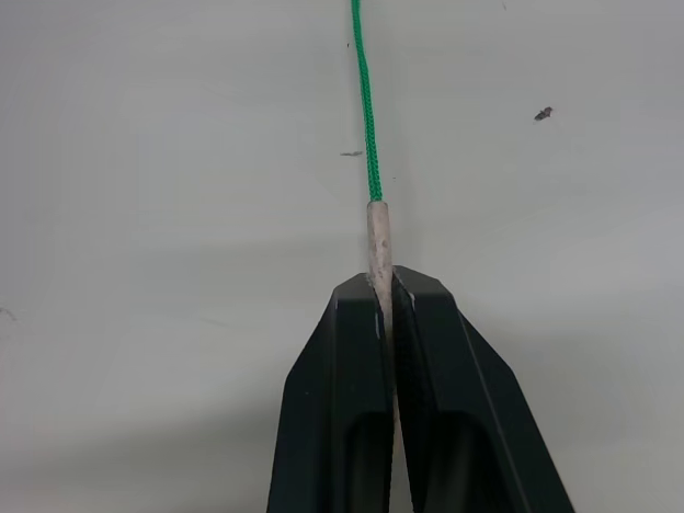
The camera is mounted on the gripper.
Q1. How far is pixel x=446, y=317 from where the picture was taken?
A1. 7.2 cm

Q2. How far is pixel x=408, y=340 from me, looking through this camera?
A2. 7.4 cm

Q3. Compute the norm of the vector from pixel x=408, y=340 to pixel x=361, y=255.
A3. 3.7 cm

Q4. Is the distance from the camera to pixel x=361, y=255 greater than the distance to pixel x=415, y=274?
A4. yes

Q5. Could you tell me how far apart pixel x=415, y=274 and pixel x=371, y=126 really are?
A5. 4.9 cm

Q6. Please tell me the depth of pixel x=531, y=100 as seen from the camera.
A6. 12.7 cm

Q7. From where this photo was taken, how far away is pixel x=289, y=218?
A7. 11.0 cm

